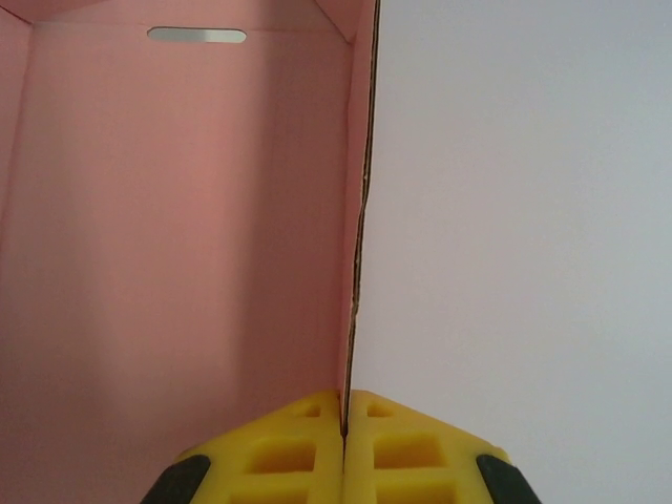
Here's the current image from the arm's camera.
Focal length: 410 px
Operator: Find the depth of the surface at [265, 257]. Answer in cm. Leave out the unit.
Robot: 13.1
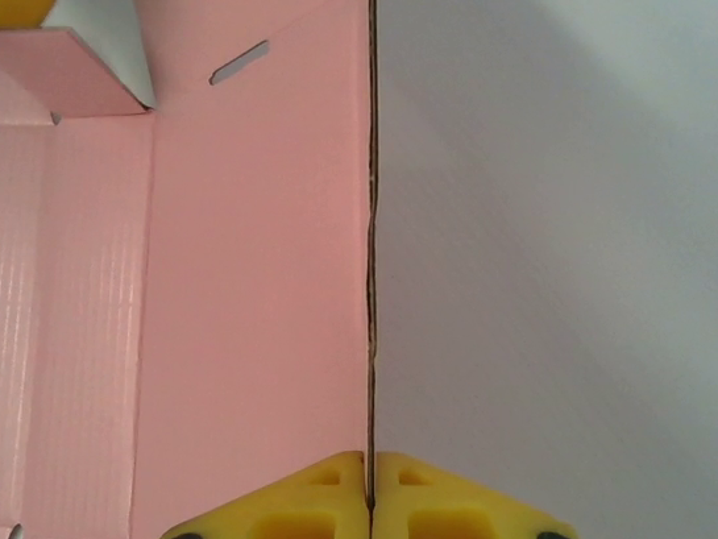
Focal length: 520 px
Operator: Find the depth of the surface at [225, 302]. Answer in cm. Leave out the unit.
Robot: 16.7
